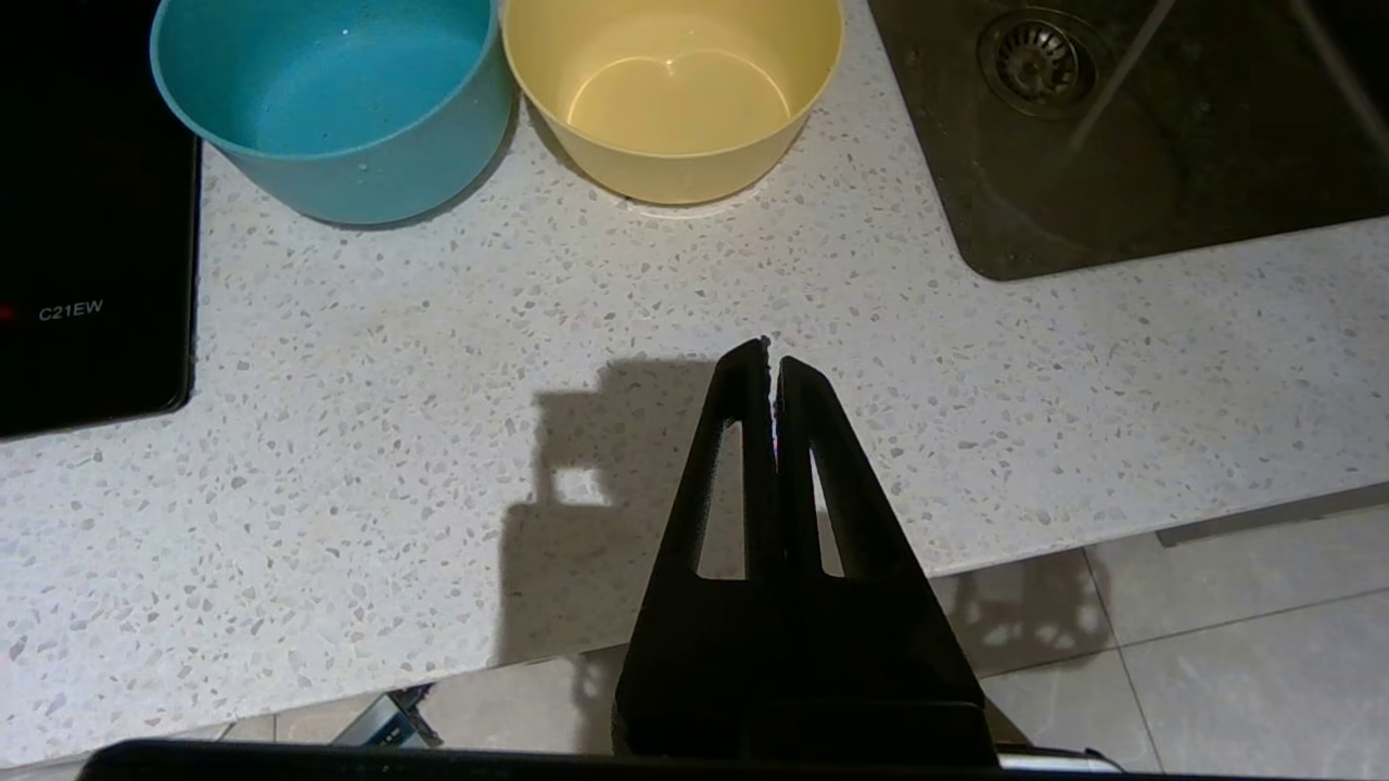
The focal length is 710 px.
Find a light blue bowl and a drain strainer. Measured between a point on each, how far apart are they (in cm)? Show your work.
Light blue bowl: at (344, 93), depth ≈ 29.7 cm
Drain strainer: at (1039, 45), depth ≈ 31.4 cm
Difference across the image ≈ 30.5 cm
Depth difference = 31.4 - 29.7 = 1.7 cm
Total distance = √(difference across the image² + depth difference²) = √(30.5² + 1.7²) = 30.5 cm
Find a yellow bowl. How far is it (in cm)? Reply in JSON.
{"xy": [673, 85], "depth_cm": 30.1}
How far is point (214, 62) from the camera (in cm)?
27.0
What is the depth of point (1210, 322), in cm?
26.8
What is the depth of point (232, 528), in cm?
23.8
